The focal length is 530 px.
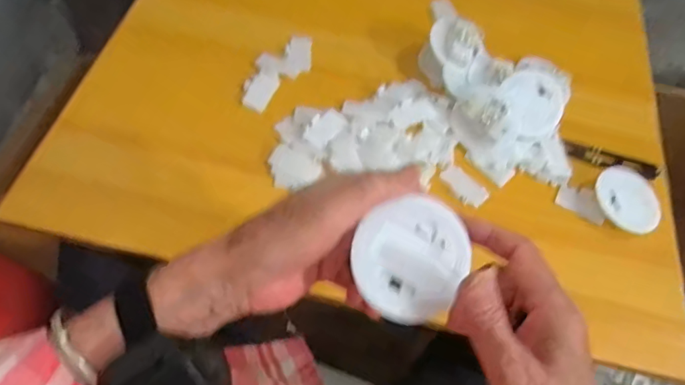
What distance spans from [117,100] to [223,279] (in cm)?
32.3

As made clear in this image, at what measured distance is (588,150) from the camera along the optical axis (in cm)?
54.2

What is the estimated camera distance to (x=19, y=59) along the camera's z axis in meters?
0.999

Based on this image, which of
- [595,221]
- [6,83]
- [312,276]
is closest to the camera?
[312,276]

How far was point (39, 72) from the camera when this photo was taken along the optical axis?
105.4 centimetres

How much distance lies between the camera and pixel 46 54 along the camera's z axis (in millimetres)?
1053

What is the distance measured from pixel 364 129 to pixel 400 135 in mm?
36

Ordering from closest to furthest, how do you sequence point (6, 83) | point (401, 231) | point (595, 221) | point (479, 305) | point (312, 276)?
point (479, 305) → point (401, 231) → point (312, 276) → point (595, 221) → point (6, 83)

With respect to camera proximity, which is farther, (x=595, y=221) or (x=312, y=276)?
(x=595, y=221)

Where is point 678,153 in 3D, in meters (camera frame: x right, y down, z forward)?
(0.701, -0.082, 1.106)

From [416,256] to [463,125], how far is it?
26.2cm

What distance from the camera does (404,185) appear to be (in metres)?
0.290

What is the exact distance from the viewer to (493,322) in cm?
26.2

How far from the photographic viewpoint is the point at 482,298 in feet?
0.873

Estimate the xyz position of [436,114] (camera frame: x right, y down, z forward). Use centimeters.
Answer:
(9.5, -7.9, 53.5)

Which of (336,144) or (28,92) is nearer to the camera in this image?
(336,144)

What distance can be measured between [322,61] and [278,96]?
0.113m

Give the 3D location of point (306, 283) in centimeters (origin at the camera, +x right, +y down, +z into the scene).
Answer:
(-2.2, 5.5, 31.9)

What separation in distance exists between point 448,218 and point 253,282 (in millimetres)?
112

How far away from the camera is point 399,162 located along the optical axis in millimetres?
505

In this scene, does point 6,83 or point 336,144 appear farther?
point 6,83

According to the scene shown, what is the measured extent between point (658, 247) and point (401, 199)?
32.5cm

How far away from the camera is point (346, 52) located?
25.17 inches
